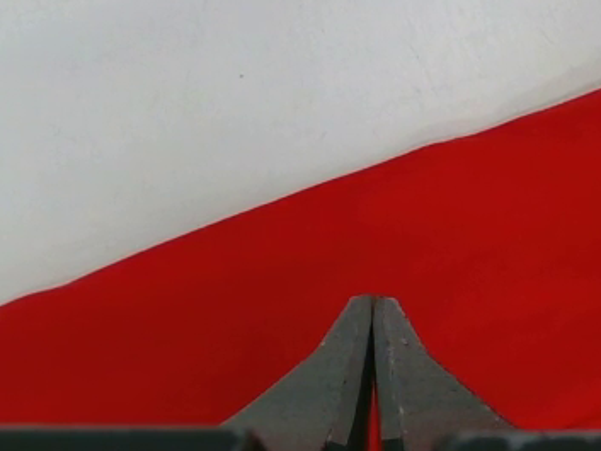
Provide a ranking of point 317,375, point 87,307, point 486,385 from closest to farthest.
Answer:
1. point 317,375
2. point 486,385
3. point 87,307

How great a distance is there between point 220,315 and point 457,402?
17.3cm

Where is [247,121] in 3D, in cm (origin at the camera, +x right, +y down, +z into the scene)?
(-2.1, -4.2, 27.4)

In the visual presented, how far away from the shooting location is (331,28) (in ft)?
0.908

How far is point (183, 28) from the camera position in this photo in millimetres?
286

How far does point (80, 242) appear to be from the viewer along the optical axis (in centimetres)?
27.4

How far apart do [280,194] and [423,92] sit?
7.0 cm

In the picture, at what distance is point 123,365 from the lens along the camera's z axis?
0.824 feet

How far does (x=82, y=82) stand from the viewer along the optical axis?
28.8cm

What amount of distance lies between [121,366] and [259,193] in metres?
0.082

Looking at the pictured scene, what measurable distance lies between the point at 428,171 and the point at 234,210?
0.253 feet

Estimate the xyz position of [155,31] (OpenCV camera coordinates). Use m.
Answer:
(-0.060, -0.081, 0.288)

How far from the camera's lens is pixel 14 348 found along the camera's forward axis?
0.258 m

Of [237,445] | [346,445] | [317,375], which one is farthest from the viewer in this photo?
[317,375]

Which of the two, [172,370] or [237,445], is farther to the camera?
[172,370]

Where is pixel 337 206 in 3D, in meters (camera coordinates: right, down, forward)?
(0.015, -0.007, 0.254)

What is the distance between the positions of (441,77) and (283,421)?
0.211 meters

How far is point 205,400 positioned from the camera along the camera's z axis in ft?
0.801

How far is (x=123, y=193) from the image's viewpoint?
276mm

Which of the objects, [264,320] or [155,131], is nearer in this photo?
[264,320]

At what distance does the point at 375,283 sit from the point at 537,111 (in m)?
0.093

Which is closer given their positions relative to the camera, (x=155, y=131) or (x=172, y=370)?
(x=172, y=370)

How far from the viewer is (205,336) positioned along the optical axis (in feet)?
0.818
